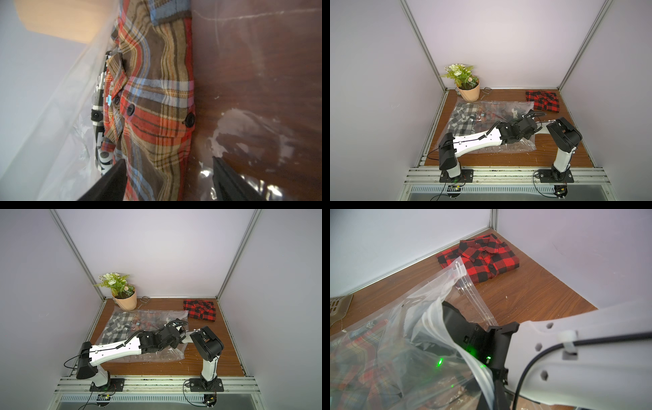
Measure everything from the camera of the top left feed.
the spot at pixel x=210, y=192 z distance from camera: 9.6 cm.
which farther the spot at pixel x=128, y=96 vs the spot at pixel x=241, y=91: The spot at pixel x=128, y=96.
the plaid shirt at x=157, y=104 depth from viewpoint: 9.1 cm.
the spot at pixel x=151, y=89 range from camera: 9.6 cm.
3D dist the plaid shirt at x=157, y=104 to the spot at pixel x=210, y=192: 8.4 cm.
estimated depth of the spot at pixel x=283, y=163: 6.7 cm.
